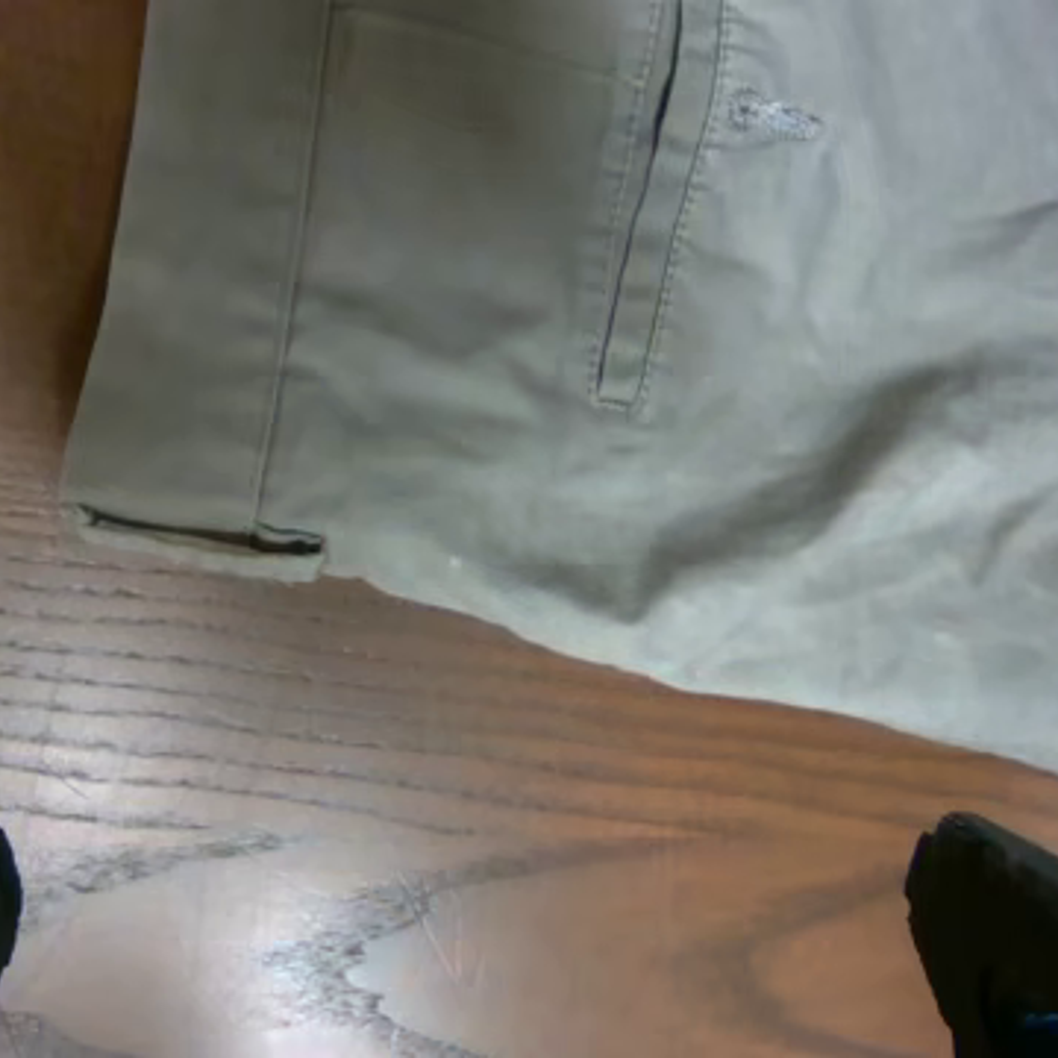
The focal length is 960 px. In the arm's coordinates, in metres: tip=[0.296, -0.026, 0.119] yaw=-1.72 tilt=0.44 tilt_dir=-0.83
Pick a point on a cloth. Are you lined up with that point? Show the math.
Cloth: pixel (792, 342)
Going straight down, the gripper lands at: (302, 610)
Gap right in the picture ≈ 0.118 m
Gap up in the picture ≈ 0.064 m
Picture right, in the arm's axes = (cos(yaw), sin(yaw)) = (cos(-1.72), sin(-1.72)) = (-0.149, -0.989)
Picture up, in the arm's axes = (-sin(yaw), cos(yaw)) = (0.989, -0.149)
Move = gap right · picture right + gap up · picture up = 0.118 · (-0.149, -0.989) + 0.064 · (0.989, -0.149) = (0.046, -0.126) m
Goal = tip + move = (0.296, -0.026) + (0.046, -0.126) = (0.342, -0.152) m
Distance to move = √(0.046² + (-0.126)²) = 0.134 m
Lined up (within 0.02 m)? 0.134 ≥ 0.02, so no
